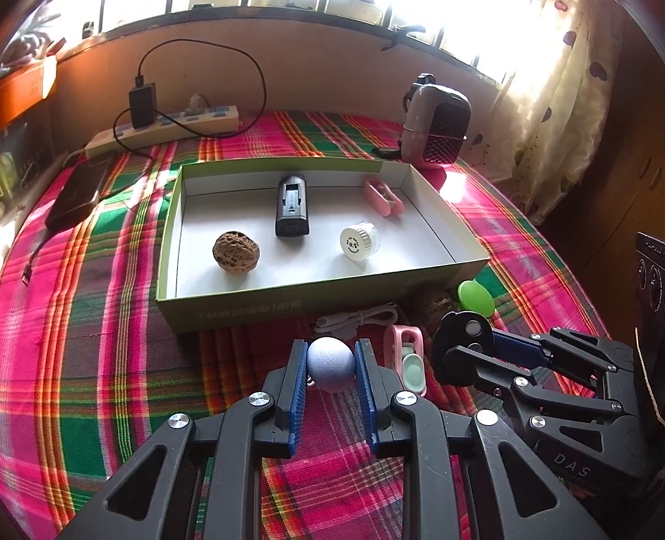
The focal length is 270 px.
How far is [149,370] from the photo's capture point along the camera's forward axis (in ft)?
0.40

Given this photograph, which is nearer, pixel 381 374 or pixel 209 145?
pixel 381 374

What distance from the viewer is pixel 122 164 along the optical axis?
10.04 inches

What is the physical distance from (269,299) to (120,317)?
0.11 metres

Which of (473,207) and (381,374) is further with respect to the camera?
(473,207)

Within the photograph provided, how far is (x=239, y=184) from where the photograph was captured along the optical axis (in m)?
0.23

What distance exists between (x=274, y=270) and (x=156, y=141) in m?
0.31

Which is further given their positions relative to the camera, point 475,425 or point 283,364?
point 283,364

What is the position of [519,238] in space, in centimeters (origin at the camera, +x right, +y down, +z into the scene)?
(26.9, -4.8, 31.4)

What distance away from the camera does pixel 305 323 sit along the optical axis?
0.17 meters

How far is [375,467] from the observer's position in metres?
0.11

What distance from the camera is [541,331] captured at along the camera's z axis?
8.03 inches

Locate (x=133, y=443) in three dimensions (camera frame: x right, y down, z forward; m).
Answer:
(-0.107, 0.092, 0.091)

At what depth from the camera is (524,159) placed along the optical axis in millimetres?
584

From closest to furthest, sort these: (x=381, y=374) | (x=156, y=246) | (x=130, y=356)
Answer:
(x=381, y=374) → (x=130, y=356) → (x=156, y=246)

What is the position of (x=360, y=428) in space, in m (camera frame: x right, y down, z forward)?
(0.016, 0.087, 0.128)

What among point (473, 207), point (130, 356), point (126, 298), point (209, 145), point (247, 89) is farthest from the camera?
point (247, 89)

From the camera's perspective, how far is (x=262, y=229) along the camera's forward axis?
0.691ft

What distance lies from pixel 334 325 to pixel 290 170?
159mm

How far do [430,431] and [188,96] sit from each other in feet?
1.80

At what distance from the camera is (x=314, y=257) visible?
20.2 centimetres

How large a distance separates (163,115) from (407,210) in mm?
371

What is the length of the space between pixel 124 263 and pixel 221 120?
26.7cm
